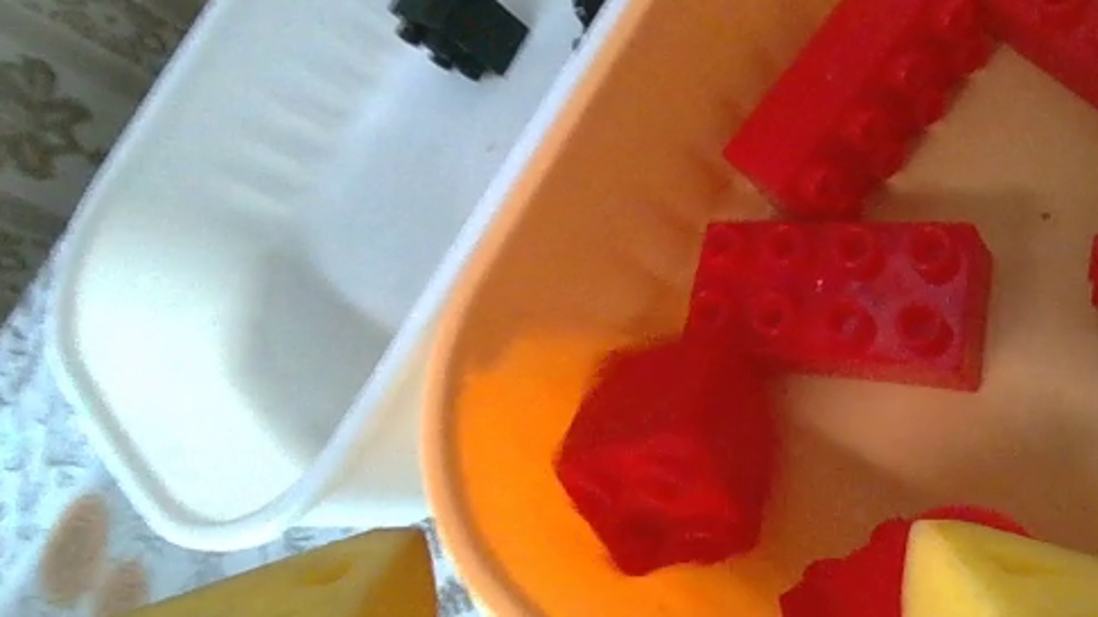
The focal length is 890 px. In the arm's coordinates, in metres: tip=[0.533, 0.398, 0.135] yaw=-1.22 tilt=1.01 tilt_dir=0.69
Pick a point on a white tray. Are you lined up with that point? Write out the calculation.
White tray: at (227, 369)
Spot straight below the gripper: (870, 613)
Offset right in the picture ≈ -0.214 m
Offset up in the picture ≈ 0.087 m
Picture right, in the arm's axes = (cos(yaw), sin(yaw)) = (cos(-1.22), sin(-1.22)) = (0.344, -0.939)
Picture up, in the arm's axes = (-sin(yaw), cos(yaw)) = (0.939, 0.344)
Move = offset right × picture right + offset up × picture up = -0.214 × (0.344, -0.939) + 0.087 × (0.939, 0.344) = (0.008, 0.231) m
Target = tip + move = (0.533, 0.398) + (0.008, 0.231) = (0.541, 0.629) m
Distance to move = √(0.008² + 0.231²) = 0.231 m
Lined up (within 0.02 m)? 0.231 ≥ 0.02, so no
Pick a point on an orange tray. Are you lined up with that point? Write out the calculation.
Orange tray: at (495, 437)
Spot straight below the gripper: (870, 613)
Offset right in the picture ≈ -0.070 m
Offset up in the picture ≈ 0.036 m
Picture right, in the arm's axes = (cos(yaw), sin(yaw)) = (cos(-1.22), sin(-1.22)) = (0.344, -0.939)
Picture up, in the arm's axes = (-sin(yaw), cos(yaw)) = (0.939, 0.344)
Move = offset right × picture right + offset up × picture up = -0.070 × (0.344, -0.939) + 0.036 × (0.939, 0.344) = (0.010, 0.078) m
Target = tip + move = (0.533, 0.398) + (0.010, 0.078) = (0.543, 0.476) m
Distance to move = √(0.010² + 0.078²) = 0.079 m
Lined up (within 0.02 m)? 0.079 ≥ 0.02, so no
